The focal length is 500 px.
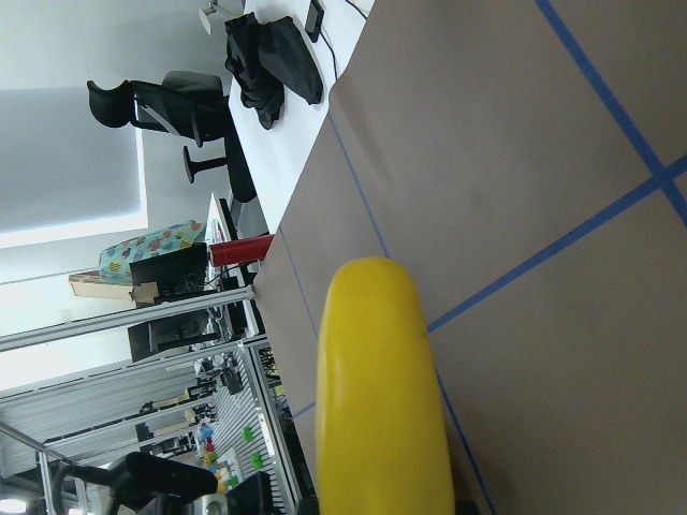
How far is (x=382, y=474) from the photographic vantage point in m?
0.126

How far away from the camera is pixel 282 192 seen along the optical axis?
139.9 cm

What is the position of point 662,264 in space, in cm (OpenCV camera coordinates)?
(24.1, 0.7, 37.3)

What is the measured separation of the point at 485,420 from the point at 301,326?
624 mm

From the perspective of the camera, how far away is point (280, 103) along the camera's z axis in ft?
4.199

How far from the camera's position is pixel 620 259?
1.326ft

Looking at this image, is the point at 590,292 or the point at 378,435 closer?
the point at 378,435

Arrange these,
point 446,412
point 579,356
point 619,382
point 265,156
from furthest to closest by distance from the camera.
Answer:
point 265,156 → point 446,412 → point 579,356 → point 619,382

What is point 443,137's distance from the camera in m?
0.574

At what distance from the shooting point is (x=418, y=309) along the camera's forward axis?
0.521 feet

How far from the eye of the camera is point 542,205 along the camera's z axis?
465 millimetres

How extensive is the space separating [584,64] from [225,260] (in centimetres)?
112.3

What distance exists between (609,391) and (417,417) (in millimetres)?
379

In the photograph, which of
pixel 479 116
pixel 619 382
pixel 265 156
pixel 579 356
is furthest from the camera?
pixel 265 156

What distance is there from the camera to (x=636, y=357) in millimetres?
408

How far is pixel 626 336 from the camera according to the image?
16.22 inches

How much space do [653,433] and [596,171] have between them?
222 mm

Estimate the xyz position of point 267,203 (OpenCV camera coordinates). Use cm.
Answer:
(-23.6, -16.3, 153.7)

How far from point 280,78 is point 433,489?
1151 mm

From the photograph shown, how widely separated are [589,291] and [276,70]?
938 millimetres

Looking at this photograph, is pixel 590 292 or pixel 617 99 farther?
pixel 590 292

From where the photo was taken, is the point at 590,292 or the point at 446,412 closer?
the point at 590,292

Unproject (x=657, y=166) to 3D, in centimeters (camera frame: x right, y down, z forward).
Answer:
(23.1, -6.6, 36.4)
